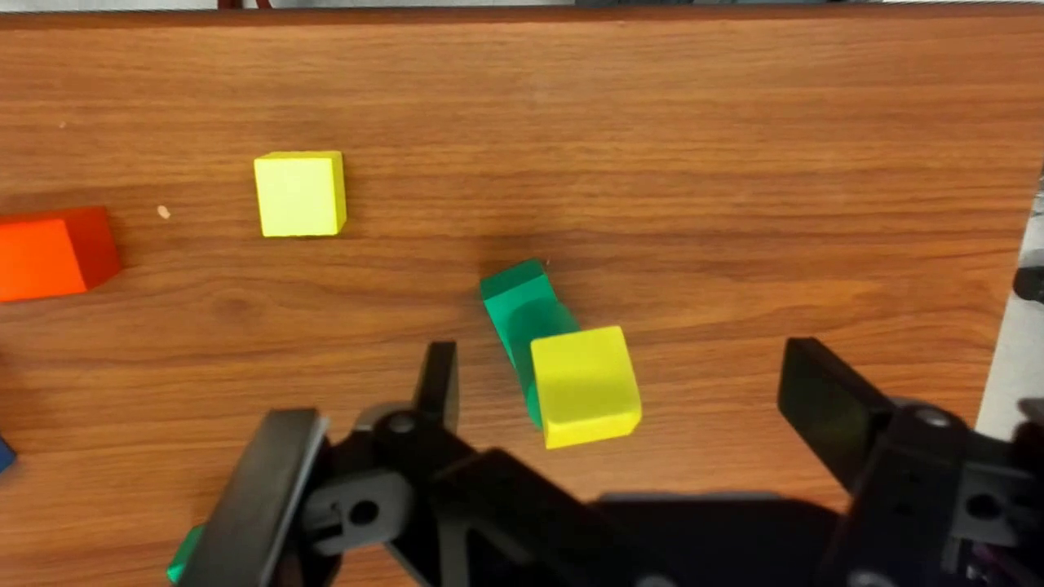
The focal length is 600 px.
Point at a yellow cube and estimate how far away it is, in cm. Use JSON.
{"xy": [589, 396], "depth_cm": 18.0}
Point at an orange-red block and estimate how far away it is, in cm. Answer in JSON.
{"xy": [59, 259], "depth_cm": 22.8}
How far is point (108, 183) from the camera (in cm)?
25.2
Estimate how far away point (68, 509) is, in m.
0.299
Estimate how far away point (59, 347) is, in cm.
27.2
